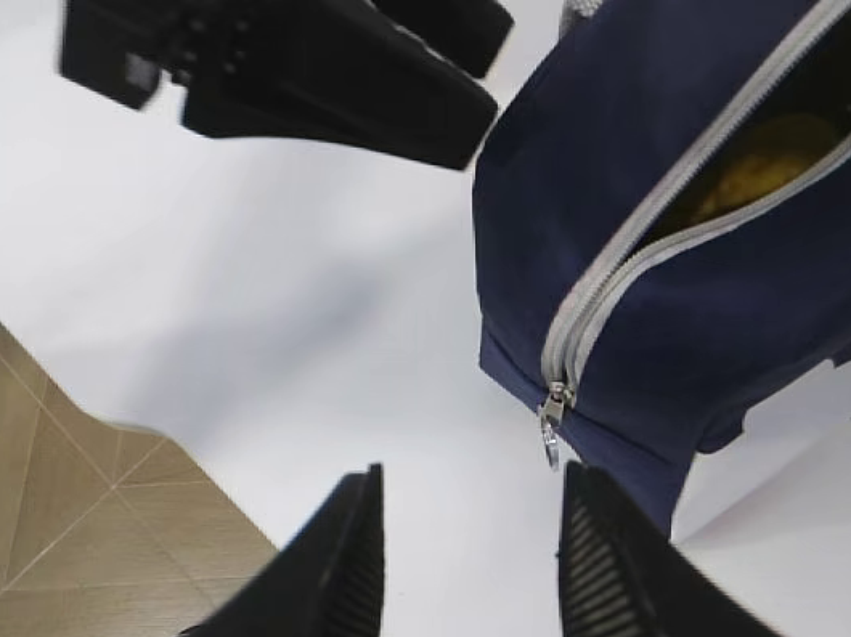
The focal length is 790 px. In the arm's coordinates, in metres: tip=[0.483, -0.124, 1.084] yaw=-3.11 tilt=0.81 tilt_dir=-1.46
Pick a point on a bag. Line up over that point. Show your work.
Bag: at (737, 225)
Spot straight below the gripper: (507, 625)
Error right in the picture ≈ 0.070 m
Error up in the picture ≈ 0.093 m
Picture right, in the arm's axes = (cos(yaw), sin(yaw)) = (cos(-3.11), sin(-3.11)) = (-1.000, -0.032)
Picture up, in the arm's axes = (-sin(yaw), cos(yaw)) = (0.032, -1.000)
Move = error right × picture right + error up × picture up = 0.070 × (-1.000, -0.032) + 0.093 × (0.032, -1.000) = (-0.067, -0.095) m
Goal = tip + move = (0.483, -0.124) + (-0.067, -0.095) = (0.416, -0.219) m
Distance to move = √((-0.067)² + (-0.095)²) = 0.116 m
Lined up before moving (within 0.02 m)? 0.116 ≥ 0.02, so no
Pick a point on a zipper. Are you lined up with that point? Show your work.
Zipper: at (580, 320)
Spot straight below the gripper: (507, 625)
Error right in the picture ≈ 0.027 m
Error up in the picture ≈ 0.074 m
Picture right, in the arm's axes = (cos(yaw), sin(yaw)) = (cos(-3.11), sin(-3.11)) = (-1.000, -0.032)
Picture up, in the arm's axes = (-sin(yaw), cos(yaw)) = (0.032, -1.000)
Move = error right × picture right + error up × picture up = 0.027 × (-1.000, -0.032) + 0.074 × (0.032, -1.000) = (-0.025, -0.075) m
Goal = tip + move = (0.483, -0.124) + (-0.025, -0.075) = (0.458, -0.199) m
Distance to move = √((-0.025)² + (-0.075)²) = 0.079 m
Lined up (within 0.02 m)? 0.079 ≥ 0.02, so no
